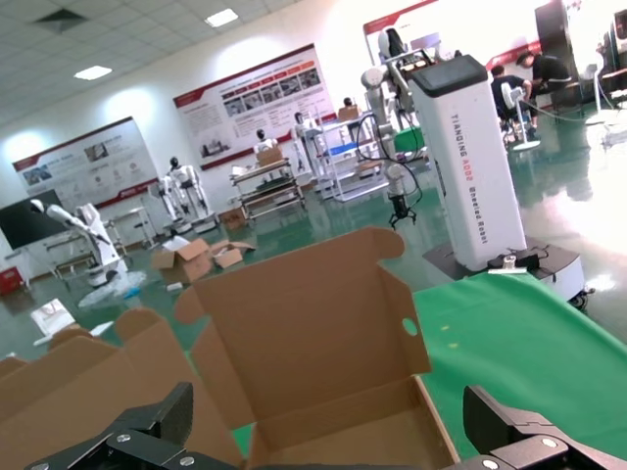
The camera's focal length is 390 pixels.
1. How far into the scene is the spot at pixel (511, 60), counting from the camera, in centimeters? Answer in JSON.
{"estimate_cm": 689.9}
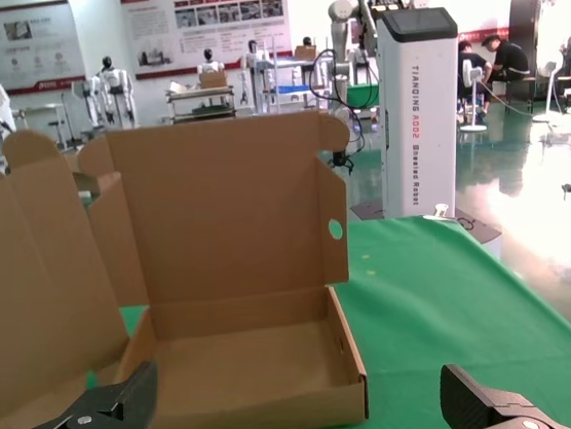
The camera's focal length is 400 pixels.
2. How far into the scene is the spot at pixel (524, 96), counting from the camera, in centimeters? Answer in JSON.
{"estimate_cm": 686.7}
